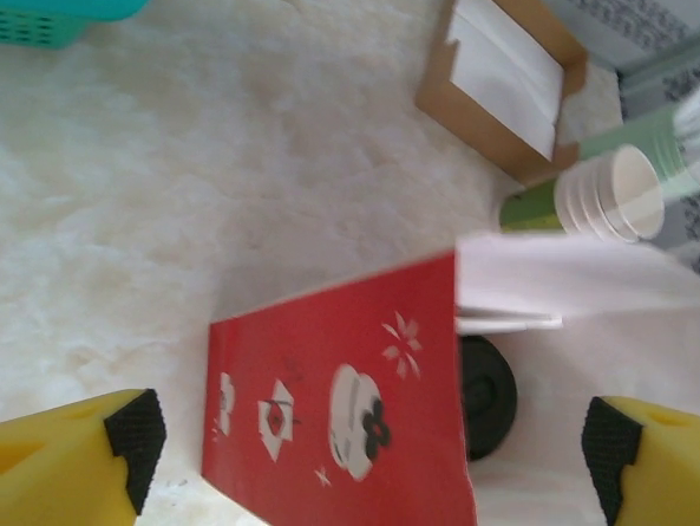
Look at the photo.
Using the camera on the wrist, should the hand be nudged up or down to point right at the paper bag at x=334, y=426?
down
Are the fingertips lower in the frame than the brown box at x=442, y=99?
yes
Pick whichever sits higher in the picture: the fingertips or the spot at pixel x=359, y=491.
the fingertips
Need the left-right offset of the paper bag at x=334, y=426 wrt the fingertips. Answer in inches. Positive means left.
0.6
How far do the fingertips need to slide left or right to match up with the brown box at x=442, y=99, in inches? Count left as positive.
-2.8
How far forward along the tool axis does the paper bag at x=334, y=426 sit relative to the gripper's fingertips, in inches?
2.4
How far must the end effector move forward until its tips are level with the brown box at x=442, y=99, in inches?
17.2
